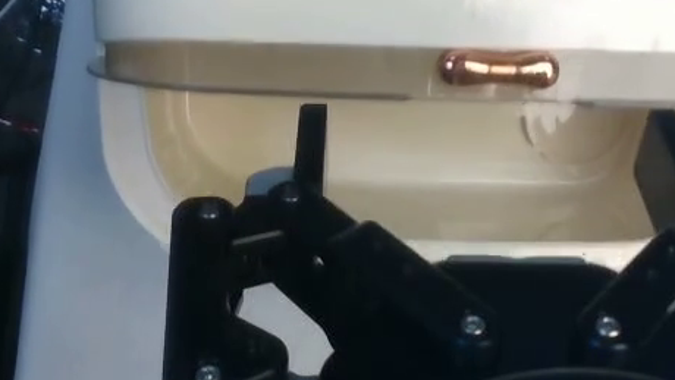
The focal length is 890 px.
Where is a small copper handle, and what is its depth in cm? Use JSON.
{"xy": [498, 68], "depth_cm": 32.7}
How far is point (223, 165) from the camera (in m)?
0.603
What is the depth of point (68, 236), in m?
0.621
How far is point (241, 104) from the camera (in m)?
0.595
